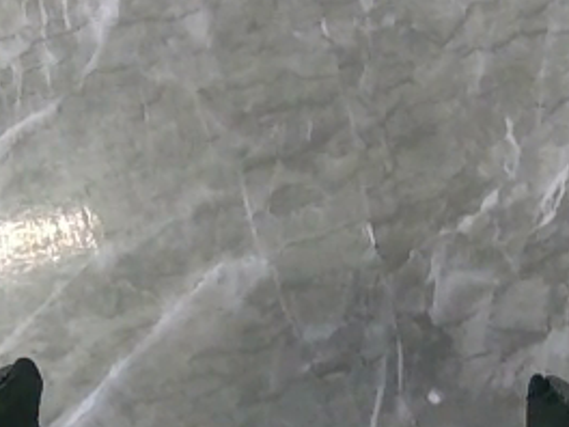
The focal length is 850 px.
depth to the spot at column 339, row 70: 26.8 cm
depth of the spot at column 557, row 128: 27.7 cm
Distance (the spot at column 339, row 70, the spot at column 442, row 402): 11.0 cm
camera range to the spot at column 238, row 382: 25.5 cm
measured distance the spot at column 238, row 382 to the spot at column 294, row 348: 2.0 cm
lens-to-spot at column 442, row 402 distance: 26.3 cm
